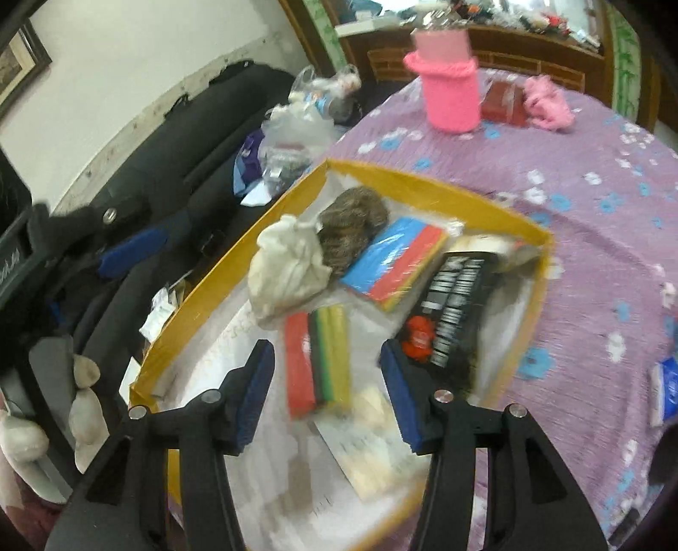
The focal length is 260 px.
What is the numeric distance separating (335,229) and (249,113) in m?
1.06

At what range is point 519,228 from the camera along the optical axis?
0.16 metres

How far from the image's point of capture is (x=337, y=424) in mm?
143

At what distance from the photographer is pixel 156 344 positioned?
19.3 centimetres

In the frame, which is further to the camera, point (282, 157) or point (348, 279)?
point (282, 157)

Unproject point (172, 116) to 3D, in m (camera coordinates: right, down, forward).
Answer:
(-0.715, -0.698, 0.825)

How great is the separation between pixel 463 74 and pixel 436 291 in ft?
0.84

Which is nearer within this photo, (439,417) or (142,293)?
(439,417)

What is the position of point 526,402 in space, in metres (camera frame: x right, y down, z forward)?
(0.125, 0.083, 0.126)

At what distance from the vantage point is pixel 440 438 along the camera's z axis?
6.1 centimetres

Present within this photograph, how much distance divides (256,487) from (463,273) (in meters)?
0.21

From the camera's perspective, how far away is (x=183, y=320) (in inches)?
8.28

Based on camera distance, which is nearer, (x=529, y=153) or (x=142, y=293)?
(x=529, y=153)

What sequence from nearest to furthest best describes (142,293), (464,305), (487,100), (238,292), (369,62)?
1. (464,305)
2. (238,292)
3. (487,100)
4. (142,293)
5. (369,62)

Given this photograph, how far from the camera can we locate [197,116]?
32.84 inches

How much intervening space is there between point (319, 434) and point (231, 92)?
4.099 feet

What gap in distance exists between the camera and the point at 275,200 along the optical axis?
900 mm

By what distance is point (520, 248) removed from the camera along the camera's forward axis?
0.15 m

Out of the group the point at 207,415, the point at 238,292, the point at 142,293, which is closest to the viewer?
the point at 207,415

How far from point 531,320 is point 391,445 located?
0.11 meters

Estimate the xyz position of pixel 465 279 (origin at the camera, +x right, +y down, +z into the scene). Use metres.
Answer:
(0.075, 0.002, 0.143)

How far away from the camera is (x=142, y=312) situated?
774 millimetres

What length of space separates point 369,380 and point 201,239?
0.92m
